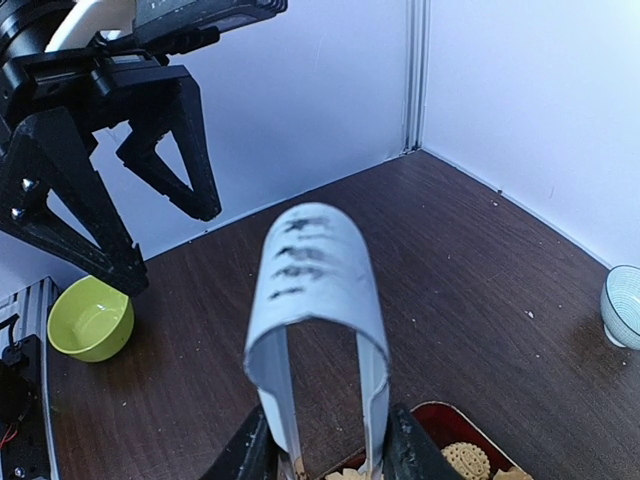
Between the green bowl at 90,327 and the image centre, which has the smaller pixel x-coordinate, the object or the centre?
The object.
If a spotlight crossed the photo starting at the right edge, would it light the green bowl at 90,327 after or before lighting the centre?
After.
